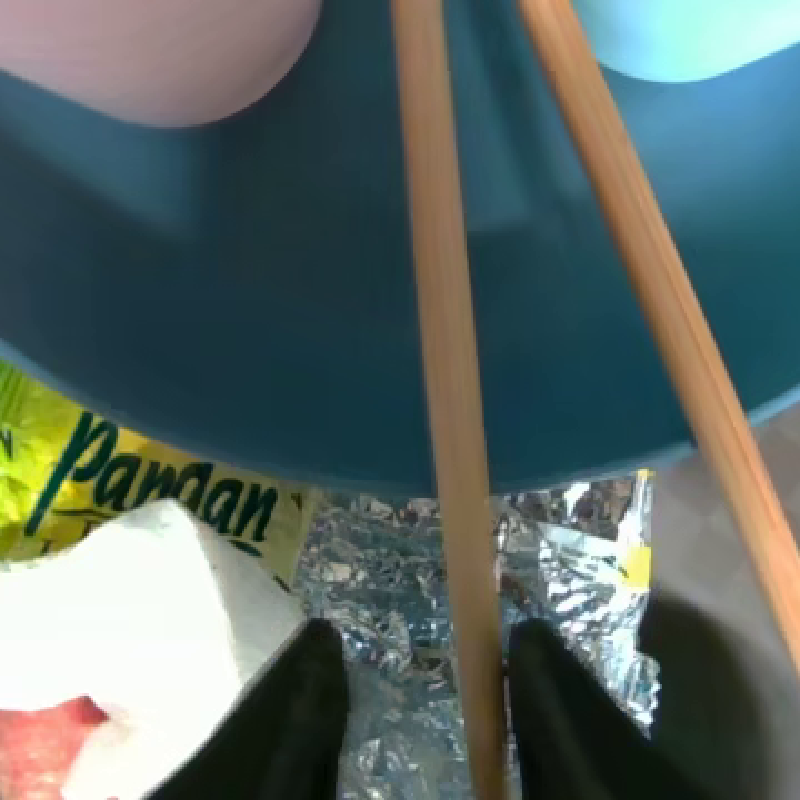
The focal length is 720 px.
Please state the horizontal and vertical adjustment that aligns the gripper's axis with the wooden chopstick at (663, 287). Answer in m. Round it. Right: 0.03 m / up: 0.04 m
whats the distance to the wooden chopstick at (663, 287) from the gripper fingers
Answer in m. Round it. 0.06 m
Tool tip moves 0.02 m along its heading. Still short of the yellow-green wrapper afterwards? Yes
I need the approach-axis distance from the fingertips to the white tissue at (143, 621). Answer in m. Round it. 0.02 m
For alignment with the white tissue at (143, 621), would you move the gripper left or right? Left
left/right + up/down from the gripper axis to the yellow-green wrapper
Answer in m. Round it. Left: 0.07 m / up: 0.00 m
